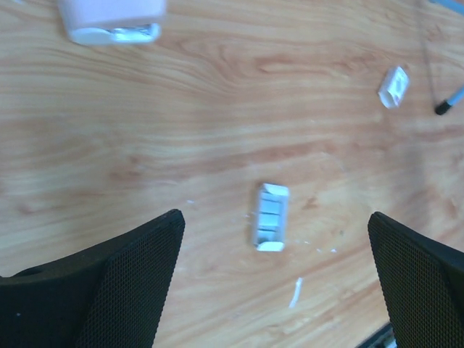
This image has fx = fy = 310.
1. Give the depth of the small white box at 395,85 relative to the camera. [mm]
441
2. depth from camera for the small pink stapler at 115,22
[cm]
21.1
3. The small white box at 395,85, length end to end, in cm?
6.1
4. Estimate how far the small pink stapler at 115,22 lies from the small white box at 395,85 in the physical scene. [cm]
36.1
